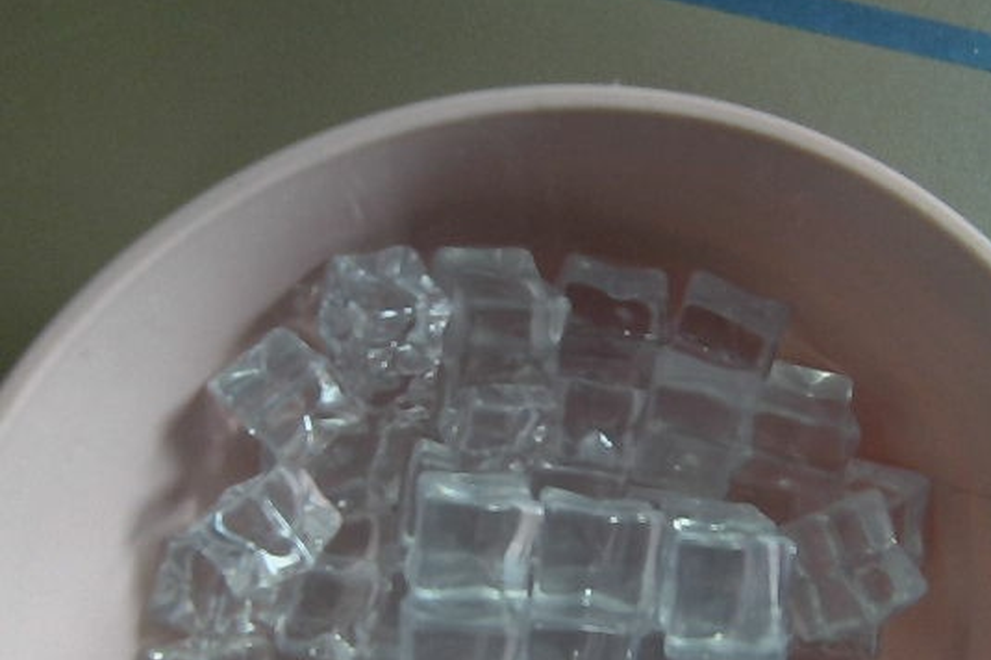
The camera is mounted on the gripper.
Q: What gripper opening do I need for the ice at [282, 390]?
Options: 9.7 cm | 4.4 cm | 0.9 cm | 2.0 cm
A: 2.0 cm
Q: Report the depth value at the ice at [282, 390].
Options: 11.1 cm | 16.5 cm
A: 16.5 cm
